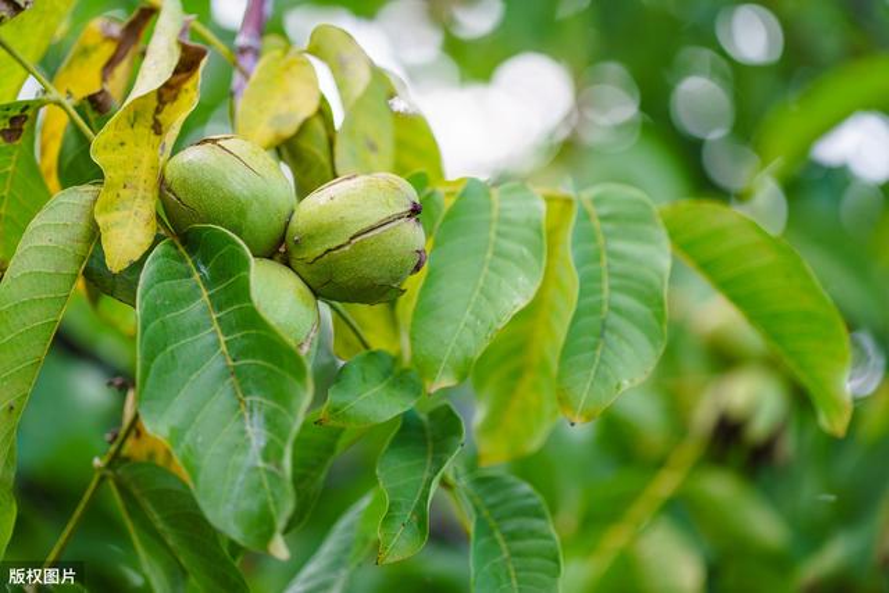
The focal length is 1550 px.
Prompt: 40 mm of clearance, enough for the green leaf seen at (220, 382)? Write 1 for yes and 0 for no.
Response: 0

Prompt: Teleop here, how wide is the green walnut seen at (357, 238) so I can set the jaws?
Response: around 44 mm

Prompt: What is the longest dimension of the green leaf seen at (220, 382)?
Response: around 98 mm

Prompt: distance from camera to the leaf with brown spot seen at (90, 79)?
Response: around 631 mm

